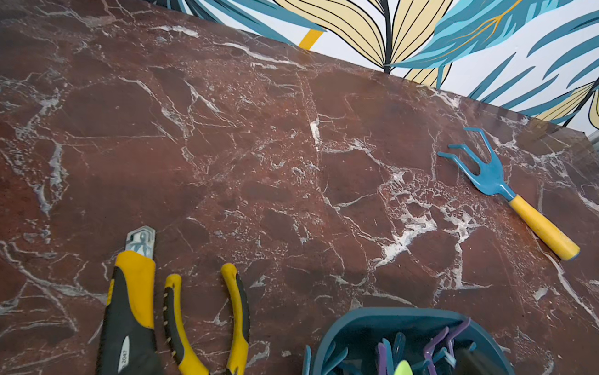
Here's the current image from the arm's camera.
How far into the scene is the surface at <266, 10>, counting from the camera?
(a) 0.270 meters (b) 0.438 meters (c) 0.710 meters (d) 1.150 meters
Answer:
b
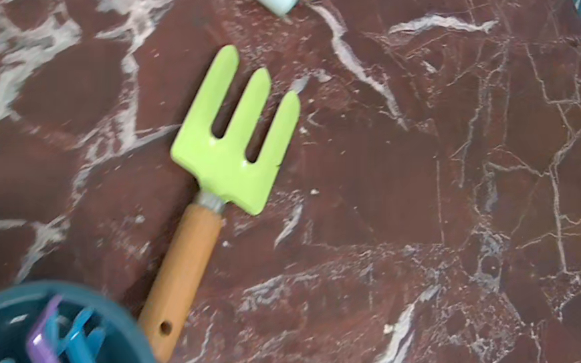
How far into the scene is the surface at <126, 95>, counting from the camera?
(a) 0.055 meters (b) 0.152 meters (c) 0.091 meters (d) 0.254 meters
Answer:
d
